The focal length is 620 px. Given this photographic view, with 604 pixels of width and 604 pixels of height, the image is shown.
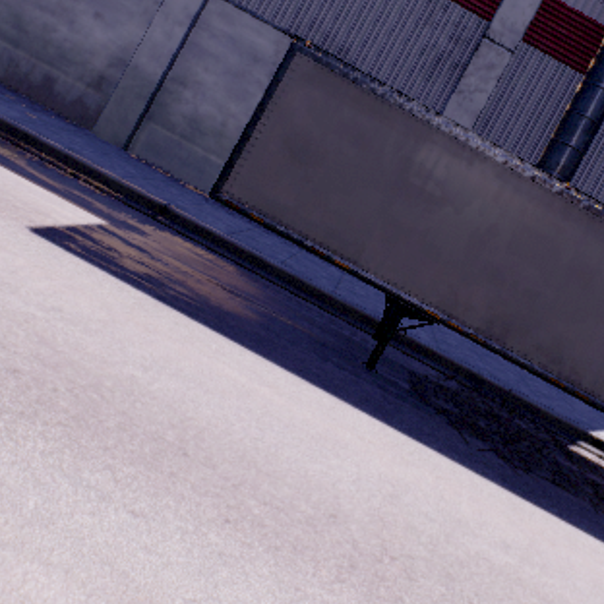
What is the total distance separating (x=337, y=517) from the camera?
5.40m

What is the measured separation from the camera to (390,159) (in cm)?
930

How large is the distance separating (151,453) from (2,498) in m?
1.20

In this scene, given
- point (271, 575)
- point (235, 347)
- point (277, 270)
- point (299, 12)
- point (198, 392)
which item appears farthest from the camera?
point (299, 12)

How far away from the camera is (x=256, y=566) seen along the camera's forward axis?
14.4ft

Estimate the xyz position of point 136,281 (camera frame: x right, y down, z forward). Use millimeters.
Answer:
(-2052, -330, 8523)

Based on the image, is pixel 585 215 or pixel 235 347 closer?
pixel 235 347

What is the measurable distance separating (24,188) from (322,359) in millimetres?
5206

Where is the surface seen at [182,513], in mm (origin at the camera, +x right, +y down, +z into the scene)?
(-728, 1352, 4543)

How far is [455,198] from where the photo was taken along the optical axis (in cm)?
921

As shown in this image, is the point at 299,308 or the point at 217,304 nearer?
the point at 217,304

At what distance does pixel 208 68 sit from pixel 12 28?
5.32 m

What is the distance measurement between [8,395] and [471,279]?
651 cm

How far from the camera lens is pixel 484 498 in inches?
287

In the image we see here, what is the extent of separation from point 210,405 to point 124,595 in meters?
2.57

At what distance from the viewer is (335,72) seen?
9222 mm

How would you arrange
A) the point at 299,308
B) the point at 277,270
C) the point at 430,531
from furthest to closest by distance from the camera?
the point at 277,270
the point at 299,308
the point at 430,531

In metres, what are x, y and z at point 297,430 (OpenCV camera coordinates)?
(0.01, 1.25, 6.59)

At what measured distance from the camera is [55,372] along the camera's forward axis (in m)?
5.47

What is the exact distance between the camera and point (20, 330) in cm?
586

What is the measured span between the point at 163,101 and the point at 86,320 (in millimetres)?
11983

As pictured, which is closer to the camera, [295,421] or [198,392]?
[198,392]

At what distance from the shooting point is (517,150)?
16.0m
